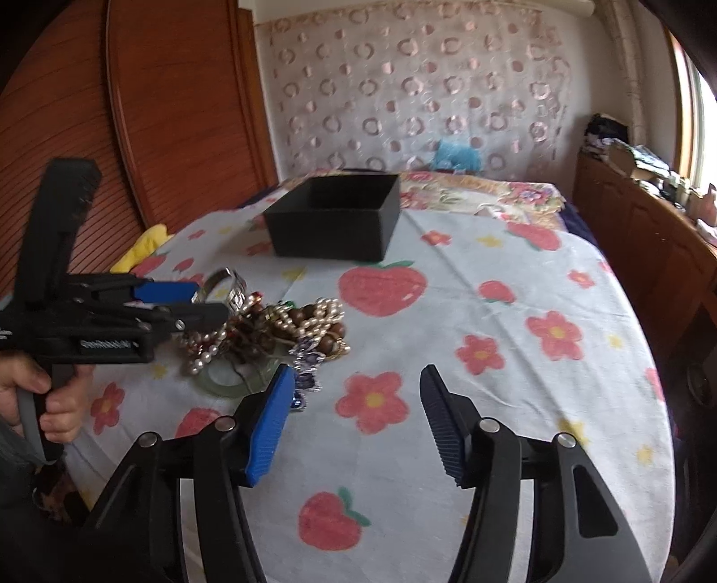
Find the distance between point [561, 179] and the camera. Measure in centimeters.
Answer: 151.7 centimeters
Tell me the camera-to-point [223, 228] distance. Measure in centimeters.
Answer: 40.4 centimeters
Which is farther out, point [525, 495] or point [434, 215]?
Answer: point [434, 215]
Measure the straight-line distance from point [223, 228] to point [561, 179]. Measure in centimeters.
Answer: 224.9 centimeters
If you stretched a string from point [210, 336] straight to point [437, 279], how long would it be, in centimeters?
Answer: 20.1 centimeters
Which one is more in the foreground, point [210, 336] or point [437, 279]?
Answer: point [210, 336]
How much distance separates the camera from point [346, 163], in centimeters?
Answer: 204.2 centimeters
